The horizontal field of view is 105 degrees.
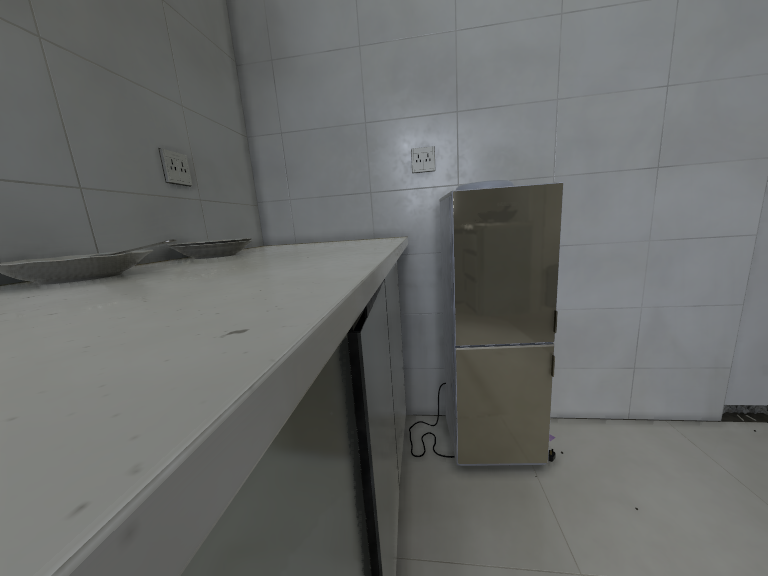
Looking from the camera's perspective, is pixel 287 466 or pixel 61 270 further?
pixel 61 270

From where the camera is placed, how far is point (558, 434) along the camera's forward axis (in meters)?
1.162

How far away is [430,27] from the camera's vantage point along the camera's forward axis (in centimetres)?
100.8

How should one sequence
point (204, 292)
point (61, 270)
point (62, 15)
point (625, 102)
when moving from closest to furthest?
point (204, 292)
point (61, 270)
point (62, 15)
point (625, 102)

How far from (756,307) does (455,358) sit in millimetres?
1179

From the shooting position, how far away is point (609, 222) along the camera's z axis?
106.7 centimetres

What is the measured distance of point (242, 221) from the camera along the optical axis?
1.117 m

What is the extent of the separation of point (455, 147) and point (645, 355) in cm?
109.5

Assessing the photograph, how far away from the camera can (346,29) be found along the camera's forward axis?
3.420ft

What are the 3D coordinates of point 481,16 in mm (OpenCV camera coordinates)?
(327, -910, 983)

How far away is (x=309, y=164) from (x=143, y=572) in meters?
1.250

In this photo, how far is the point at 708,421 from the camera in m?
1.173

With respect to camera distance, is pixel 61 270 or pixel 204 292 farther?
pixel 61 270

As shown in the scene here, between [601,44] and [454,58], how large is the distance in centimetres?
46.9

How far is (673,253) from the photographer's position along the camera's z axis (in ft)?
3.484

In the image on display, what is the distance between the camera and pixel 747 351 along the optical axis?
112.9 centimetres

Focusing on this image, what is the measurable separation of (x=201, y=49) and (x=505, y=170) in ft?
3.578

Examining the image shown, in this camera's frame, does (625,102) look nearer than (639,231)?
Yes

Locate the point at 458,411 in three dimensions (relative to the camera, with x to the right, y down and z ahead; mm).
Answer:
(247, 409, 972)

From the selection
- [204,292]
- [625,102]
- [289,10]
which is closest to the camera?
[204,292]

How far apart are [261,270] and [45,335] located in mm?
257

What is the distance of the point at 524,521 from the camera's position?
0.841 m

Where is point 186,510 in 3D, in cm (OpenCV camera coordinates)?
(-5.1, 5.7, 7.6)
